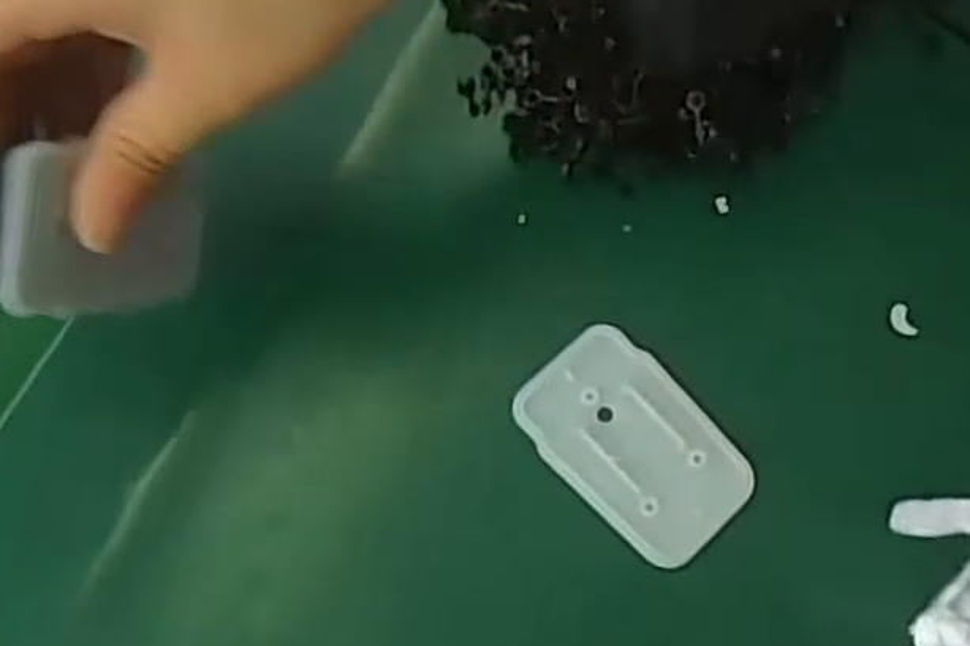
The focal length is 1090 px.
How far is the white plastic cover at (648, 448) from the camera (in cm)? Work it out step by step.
Opposite edges: (547, 362), (718, 533)
True size ≈ 7.4 cm
Apparent size = √((718 - 547)² + (533 - 362)²) = 242 px
Distance = focal length × true size / apparent size = 1090 × 7.4 / 242 = 33.3 cm
